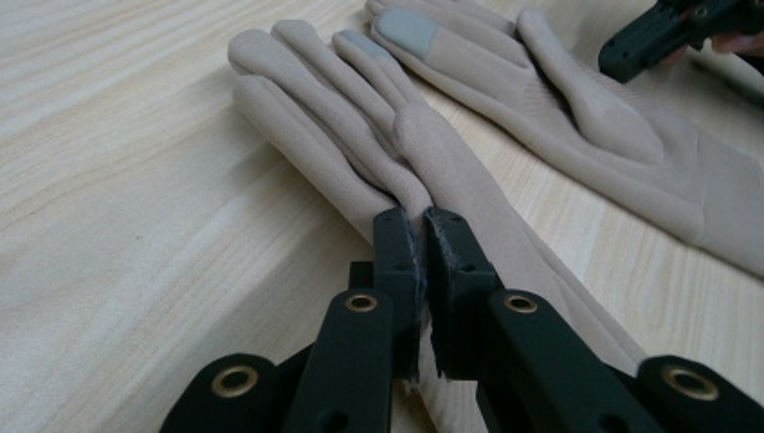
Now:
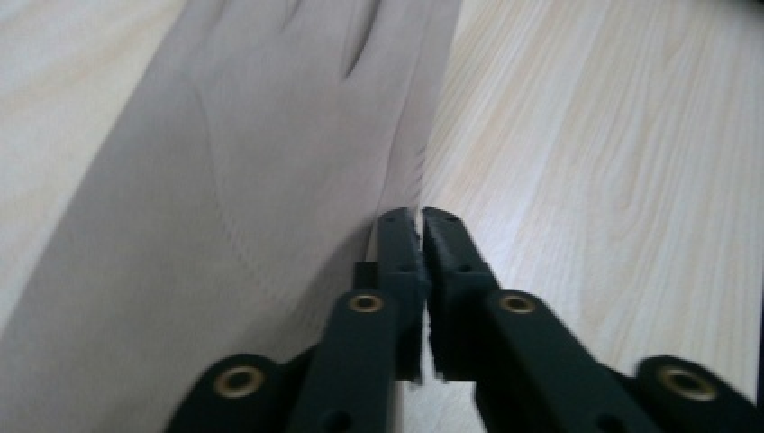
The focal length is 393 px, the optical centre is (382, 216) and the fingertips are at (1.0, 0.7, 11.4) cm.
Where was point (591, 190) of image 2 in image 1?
[628, 302]
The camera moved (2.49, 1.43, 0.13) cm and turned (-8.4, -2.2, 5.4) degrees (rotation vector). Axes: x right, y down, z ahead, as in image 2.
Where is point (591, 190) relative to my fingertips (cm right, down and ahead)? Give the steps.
In image 1: (628, 302)
Lens distortion: small
With the camera's turn undone = (628, 302) rotated by (8.4, 2.2, -5.4) degrees = (650, 220)
Parallax in x = 650 - 591 = 59 px
Pixels from centre = 650 - 382 = 268 px
Depth = (focal length * move right - pixels from centre * move ahead) / parallax = (393 * 2.49 - 268 * 0.13) / 59 = (978.57 - 34.84) / 59 = 943.73 / 59 = 16.0 cm
Right of the camera = (x - centre x) * depth / focal length = (591 - 382) * 16.0 / 393 = 8.5 cm
Down from the camera = (y - centre y) * depth / focal length = (190 - 216) * 16.0 / 393 = -1.1 cm
Offset = (right, down, depth) - fingertips = (8.5, -1.1, 16.0) - (1.0, 0.7, 11.4) = (7.5, -1.8, 4.6) cm
Between the fingers? no
